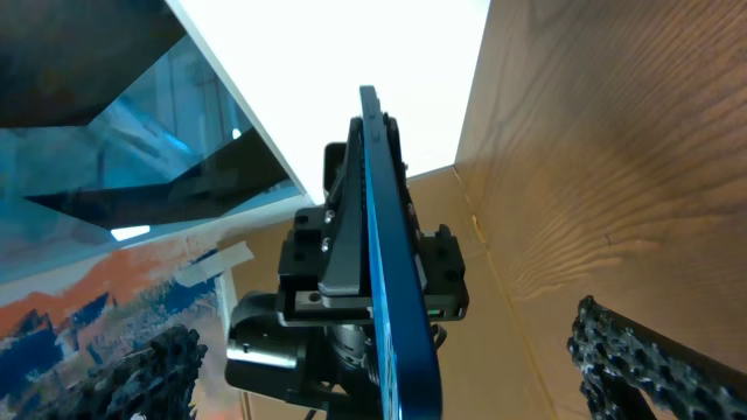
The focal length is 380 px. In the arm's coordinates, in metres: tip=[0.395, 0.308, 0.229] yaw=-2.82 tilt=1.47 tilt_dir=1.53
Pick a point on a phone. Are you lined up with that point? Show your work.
Phone: pixel (391, 268)
Spot straight below the gripper: right of the picture
Offset right in the picture ≈ -0.019 m
Offset up in the picture ≈ 0.006 m
Picture right, in the arm's axes = (cos(yaw), sin(yaw)) = (cos(-2.82), sin(-2.82)) = (-0.949, -0.316)
Picture up, in the arm's axes = (-sin(yaw), cos(yaw)) = (0.316, -0.949)
Move = offset right * picture right + offset up * picture up = -0.019 * (-0.949, -0.316) + 0.006 * (0.316, -0.949) = (0.020, 0.000) m
Goal = tip + move = (0.395, 0.308) + (0.020, 0.000) = (0.415, 0.308) m
Length of the move = sqrt(0.020^2 + 0.000^2) = 0.02000 m
Lined up (within 0.02 m)? 0.02000 >= 0.02, so no
